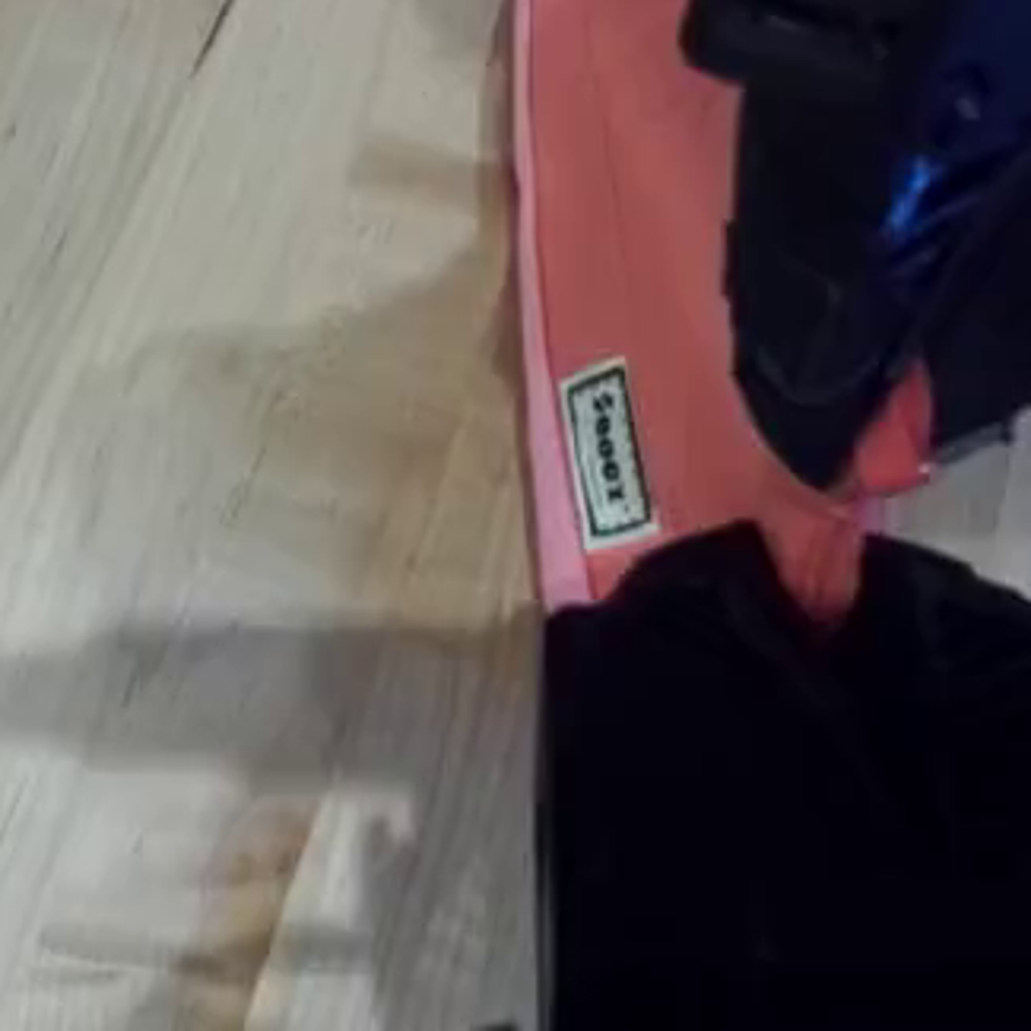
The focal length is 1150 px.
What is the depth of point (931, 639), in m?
0.17
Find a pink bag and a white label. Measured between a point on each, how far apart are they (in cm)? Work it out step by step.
Pink bag: pixel (617, 302), depth: about 20.9 cm
White label: pixel (601, 452), depth: about 21.1 cm
Difference in the image plane: about 2.7 cm
Depth difference = 21.1 - 20.9 = 0.2 cm
Straight-line distance = sqrt(difference in the image plane^2 + depth difference^2) = sqrt(2.7^2 + 0.2^2) = 2.7 cm
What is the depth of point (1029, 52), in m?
0.11
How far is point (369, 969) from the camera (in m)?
0.25
